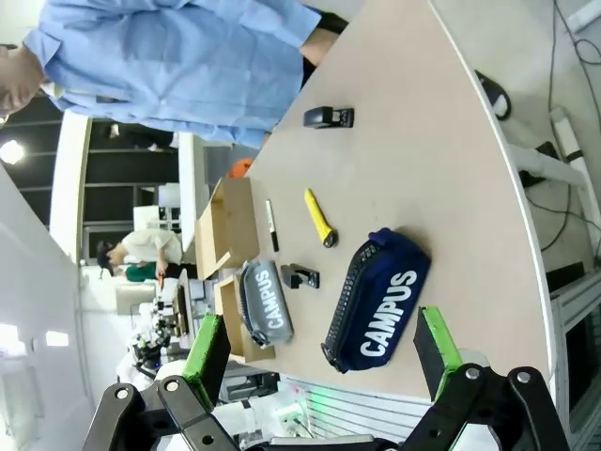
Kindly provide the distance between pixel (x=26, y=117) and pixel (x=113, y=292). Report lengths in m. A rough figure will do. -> approx. 3.74 meters
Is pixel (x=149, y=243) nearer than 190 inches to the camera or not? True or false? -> true
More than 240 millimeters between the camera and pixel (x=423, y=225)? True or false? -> true
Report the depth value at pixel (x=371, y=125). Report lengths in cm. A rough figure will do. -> approx. 49 centimeters
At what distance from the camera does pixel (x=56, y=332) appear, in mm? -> approx. 3839 millimeters
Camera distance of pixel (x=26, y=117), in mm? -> approx. 4577 millimeters
